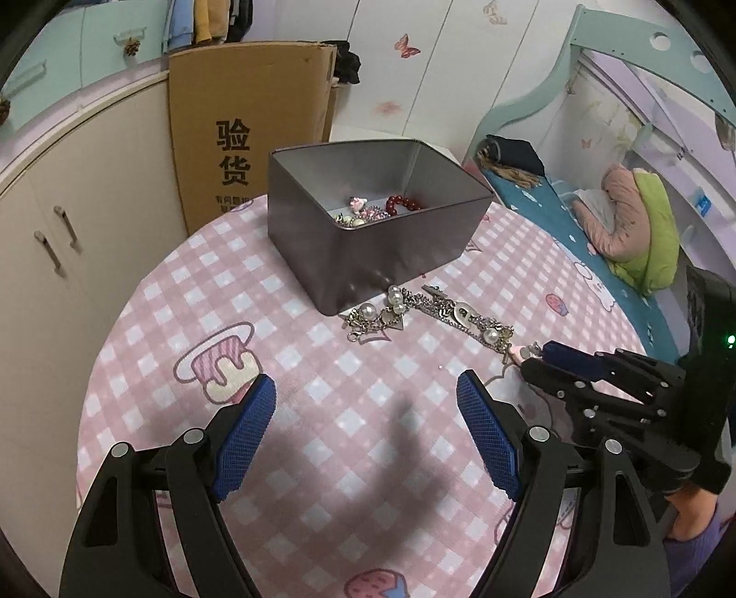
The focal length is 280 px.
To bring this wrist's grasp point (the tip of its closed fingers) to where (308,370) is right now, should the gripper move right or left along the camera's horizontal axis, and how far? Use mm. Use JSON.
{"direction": "left", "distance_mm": 30}

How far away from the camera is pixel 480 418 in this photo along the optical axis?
0.09m

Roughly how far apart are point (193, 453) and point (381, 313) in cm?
14.2

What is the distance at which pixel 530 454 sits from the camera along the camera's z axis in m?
0.06

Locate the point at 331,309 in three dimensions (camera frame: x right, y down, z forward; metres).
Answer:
(-0.019, 0.002, 0.171)

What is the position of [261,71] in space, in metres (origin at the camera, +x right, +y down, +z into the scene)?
(-0.248, -0.575, 0.484)

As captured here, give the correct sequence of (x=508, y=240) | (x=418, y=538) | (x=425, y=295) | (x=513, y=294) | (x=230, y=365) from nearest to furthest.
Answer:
(x=418, y=538) → (x=230, y=365) → (x=425, y=295) → (x=513, y=294) → (x=508, y=240)

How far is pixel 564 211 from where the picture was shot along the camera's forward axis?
1.20m

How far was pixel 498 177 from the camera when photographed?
1151mm

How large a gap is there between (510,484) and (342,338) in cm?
12.5

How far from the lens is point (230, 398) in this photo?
5.18 inches

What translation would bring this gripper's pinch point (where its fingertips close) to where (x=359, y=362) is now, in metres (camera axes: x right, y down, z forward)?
(-0.002, -0.003, 0.031)

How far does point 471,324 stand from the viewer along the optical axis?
7.70 inches

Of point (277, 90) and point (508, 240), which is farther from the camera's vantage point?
point (277, 90)

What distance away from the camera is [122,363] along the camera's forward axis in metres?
0.12

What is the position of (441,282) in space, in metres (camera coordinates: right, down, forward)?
(0.061, -0.019, 0.215)

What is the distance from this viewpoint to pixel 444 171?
0.22 metres

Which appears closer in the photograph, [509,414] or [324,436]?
[509,414]

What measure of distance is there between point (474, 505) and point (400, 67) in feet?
5.00

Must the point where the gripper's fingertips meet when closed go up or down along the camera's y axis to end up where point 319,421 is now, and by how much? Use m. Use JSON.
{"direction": "down", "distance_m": 0.024}

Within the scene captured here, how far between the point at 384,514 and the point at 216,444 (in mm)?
93

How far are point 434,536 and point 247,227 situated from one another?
0.24 m

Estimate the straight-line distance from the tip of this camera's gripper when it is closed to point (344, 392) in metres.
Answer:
0.02

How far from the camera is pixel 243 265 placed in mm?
184

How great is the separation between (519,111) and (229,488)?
1.73 metres

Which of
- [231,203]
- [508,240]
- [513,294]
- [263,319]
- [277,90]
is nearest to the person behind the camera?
[263,319]

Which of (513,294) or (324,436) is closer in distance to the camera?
(324,436)
